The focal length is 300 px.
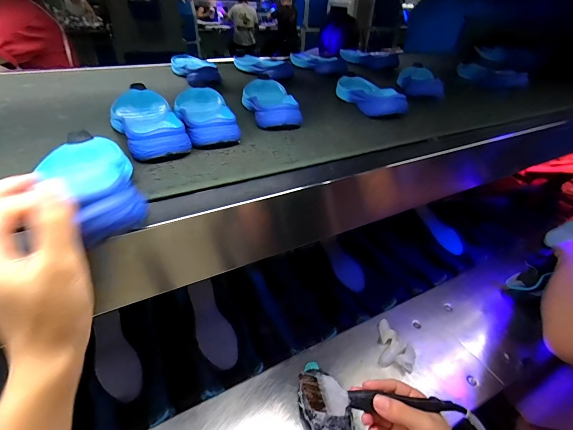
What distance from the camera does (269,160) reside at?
424 millimetres

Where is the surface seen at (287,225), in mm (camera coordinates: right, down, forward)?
(3, 28, 847)

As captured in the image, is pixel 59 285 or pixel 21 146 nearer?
pixel 59 285

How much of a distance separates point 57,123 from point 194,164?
29.5 cm

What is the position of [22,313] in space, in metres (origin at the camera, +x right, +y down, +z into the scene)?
(-0.149, 0.055, 0.172)

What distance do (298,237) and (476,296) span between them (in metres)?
0.491

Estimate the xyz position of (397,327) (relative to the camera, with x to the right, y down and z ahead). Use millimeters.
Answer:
(253, 258, 698)

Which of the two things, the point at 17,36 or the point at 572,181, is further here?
the point at 572,181

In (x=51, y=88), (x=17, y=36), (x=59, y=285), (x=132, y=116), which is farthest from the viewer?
(x=17, y=36)

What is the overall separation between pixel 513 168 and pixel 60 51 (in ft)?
5.146

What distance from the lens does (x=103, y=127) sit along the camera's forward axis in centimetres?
50.7

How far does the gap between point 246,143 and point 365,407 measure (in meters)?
0.378

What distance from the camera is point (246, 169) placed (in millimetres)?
401

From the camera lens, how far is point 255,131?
1.745ft

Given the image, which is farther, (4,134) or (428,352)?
(428,352)

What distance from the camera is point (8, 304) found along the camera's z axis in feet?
0.556

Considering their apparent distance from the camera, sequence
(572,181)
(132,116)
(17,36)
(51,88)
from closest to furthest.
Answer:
(132,116), (51,88), (17,36), (572,181)

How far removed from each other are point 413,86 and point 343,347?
0.635 m

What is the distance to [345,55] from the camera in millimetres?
1103

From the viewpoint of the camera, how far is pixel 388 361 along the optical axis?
0.623 meters

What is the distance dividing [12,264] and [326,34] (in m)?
1.463

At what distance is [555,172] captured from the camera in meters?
1.428

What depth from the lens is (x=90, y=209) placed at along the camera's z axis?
0.664 ft
